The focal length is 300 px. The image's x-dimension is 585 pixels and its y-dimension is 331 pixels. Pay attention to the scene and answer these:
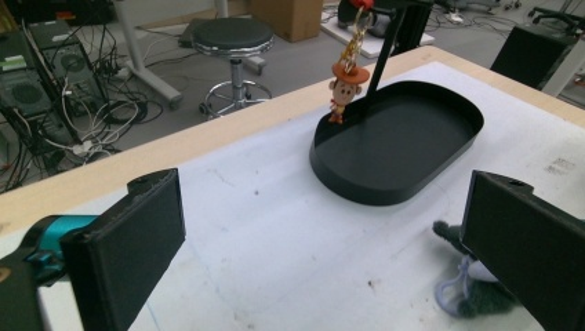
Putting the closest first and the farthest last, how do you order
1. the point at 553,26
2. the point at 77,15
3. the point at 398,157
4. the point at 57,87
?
1. the point at 398,157
2. the point at 57,87
3. the point at 77,15
4. the point at 553,26

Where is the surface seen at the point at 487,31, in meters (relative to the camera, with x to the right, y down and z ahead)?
(1.772, -1.224, 2.698)

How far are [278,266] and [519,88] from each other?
64.0cm

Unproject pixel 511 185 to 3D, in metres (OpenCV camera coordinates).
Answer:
(0.060, 0.005, 0.082)

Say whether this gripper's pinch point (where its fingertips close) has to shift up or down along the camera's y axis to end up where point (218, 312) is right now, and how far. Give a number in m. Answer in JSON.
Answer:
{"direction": "down", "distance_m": 0.118}

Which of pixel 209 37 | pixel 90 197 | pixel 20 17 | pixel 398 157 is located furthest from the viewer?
pixel 20 17

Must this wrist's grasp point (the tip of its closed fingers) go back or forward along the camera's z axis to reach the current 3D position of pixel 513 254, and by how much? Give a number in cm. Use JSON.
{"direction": "back", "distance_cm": 3.7}

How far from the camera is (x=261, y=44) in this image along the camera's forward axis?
3.673 ft

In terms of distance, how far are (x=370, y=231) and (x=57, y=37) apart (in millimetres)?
1568

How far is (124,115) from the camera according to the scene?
57.10 inches

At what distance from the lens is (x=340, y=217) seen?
33.2 cm

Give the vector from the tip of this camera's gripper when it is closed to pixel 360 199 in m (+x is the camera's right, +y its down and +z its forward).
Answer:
(0.068, 0.031, 0.229)

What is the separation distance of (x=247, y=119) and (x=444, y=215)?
0.312 meters

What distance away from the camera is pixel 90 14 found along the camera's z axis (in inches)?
84.45

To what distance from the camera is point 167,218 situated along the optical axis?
8.2 cm

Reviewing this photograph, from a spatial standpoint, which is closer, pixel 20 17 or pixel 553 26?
pixel 20 17

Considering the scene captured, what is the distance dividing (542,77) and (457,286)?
2.092 meters

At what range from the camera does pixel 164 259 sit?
0.080 meters

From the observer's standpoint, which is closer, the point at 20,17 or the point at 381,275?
the point at 381,275

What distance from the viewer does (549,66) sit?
1724 millimetres

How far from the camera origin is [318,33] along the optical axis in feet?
7.640

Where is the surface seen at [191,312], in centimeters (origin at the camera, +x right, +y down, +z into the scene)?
(-8.6, 12.4, 25.2)

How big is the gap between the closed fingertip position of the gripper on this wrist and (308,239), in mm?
208

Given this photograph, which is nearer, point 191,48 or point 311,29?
point 191,48

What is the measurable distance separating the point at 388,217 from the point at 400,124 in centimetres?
18.5

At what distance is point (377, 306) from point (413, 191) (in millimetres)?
140

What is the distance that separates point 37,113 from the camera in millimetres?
1149
